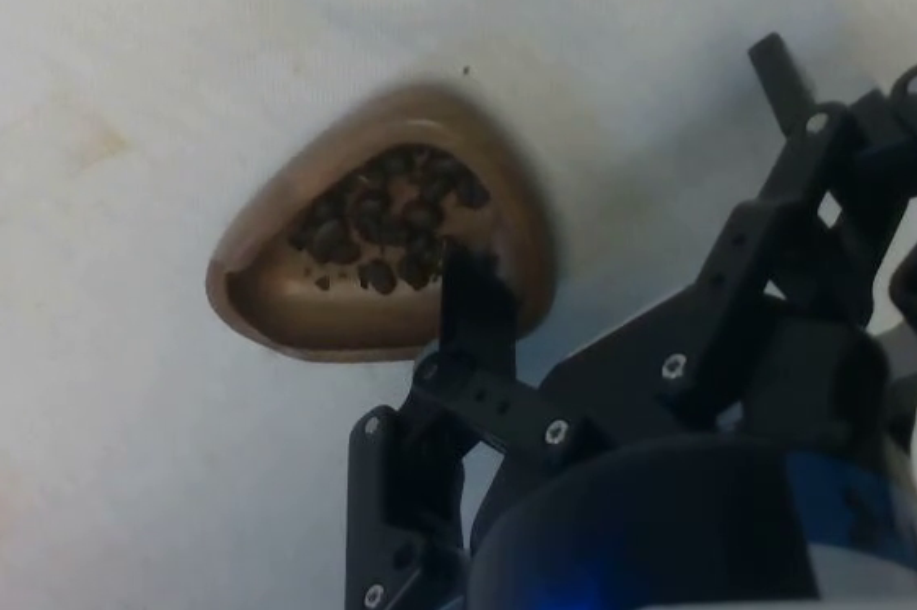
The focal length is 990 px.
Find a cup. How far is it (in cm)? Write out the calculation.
Pixel: (281, 296)
Opposite edges: (208, 269), (540, 191)
Apparent size = sqrt((540 - 208)^2 + (269 - 191)^2) = 341 px
Real size: about 9.3 cm
Depth = focal length * real size / apparent size = 990 * 9.3 / 341 = 27.0 cm
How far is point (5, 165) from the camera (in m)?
0.27
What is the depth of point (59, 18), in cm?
24.4
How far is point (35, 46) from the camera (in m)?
0.25
